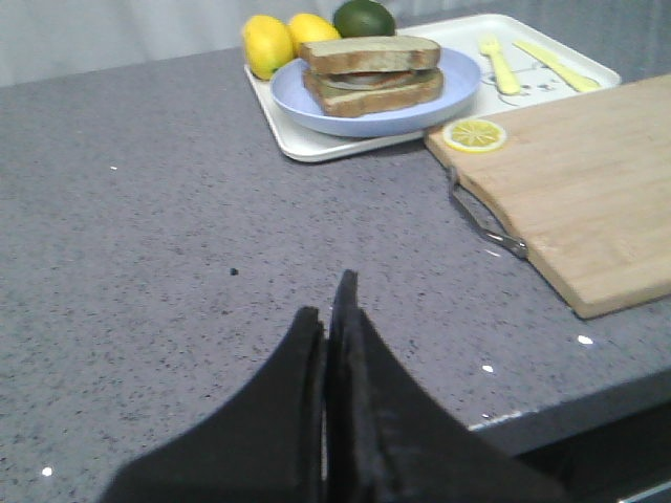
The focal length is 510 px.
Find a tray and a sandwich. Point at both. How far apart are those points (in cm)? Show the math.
Tray: at (306, 146), depth ~ 52.3 cm
Sandwich: at (358, 75), depth ~ 53.2 cm
Gap across the image ~ 9.1 cm
Depth gap = 53.2 - 52.3 = 0.9 cm
Distance = sqrt(gap across the image**2 + depth gap**2) = sqrt(9.1**2 + 0.9**2) = 9.1 cm
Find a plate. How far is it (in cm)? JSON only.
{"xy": [459, 68], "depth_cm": 57.6}
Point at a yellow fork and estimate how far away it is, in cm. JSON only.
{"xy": [490, 47], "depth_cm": 66.7}
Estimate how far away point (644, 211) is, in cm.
38.3
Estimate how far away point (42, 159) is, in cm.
54.6
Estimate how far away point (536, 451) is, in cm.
31.9
